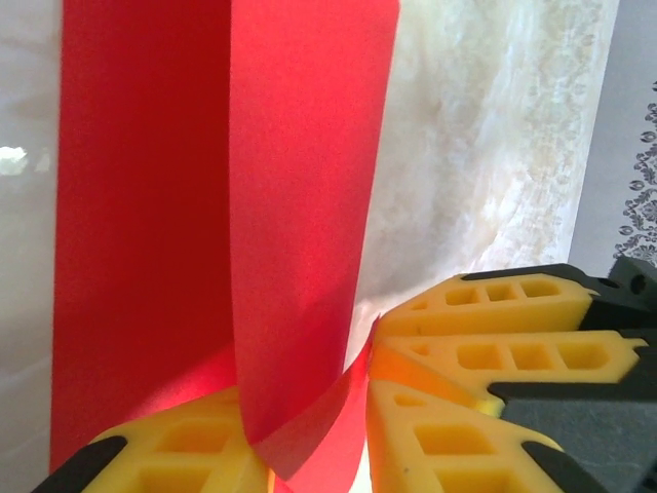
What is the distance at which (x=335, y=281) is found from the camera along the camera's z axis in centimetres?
11.5

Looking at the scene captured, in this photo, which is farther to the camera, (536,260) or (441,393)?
(536,260)

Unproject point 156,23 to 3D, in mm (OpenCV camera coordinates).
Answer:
(-31, -42, 74)

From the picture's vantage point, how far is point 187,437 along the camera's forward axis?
0.071 metres

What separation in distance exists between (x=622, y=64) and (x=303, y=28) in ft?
1.642

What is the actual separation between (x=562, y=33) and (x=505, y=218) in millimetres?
136

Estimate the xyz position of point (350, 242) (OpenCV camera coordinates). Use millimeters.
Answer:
(9, -2, 123)

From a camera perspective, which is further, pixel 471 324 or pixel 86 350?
pixel 471 324

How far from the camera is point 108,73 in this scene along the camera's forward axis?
7.1cm

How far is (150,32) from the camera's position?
0.073 metres

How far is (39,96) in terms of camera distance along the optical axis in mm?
65

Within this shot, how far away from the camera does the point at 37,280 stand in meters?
0.071

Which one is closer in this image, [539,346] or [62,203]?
[62,203]

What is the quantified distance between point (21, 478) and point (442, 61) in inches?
7.09

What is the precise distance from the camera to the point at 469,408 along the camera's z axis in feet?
0.250

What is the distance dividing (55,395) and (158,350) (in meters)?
0.020

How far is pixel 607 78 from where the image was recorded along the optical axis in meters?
0.443
